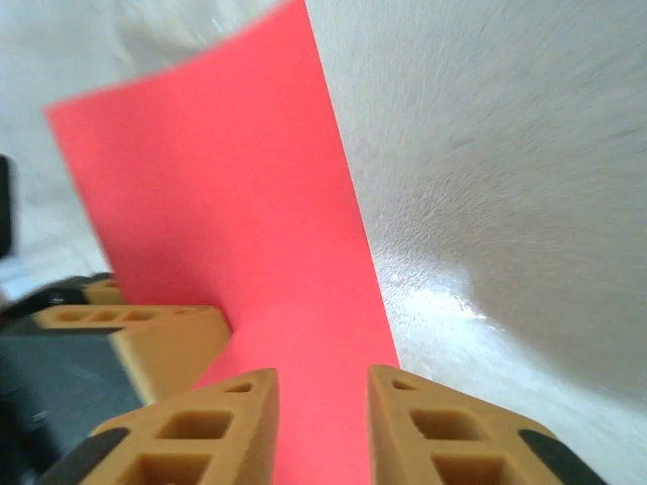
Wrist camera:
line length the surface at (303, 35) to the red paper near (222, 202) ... 6.3 centimeters
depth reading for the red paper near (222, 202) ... 14.2 centimeters
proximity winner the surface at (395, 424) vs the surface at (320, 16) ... the surface at (395, 424)
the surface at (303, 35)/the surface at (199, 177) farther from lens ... the surface at (199, 177)
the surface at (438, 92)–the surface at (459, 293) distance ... 4.9 centimeters
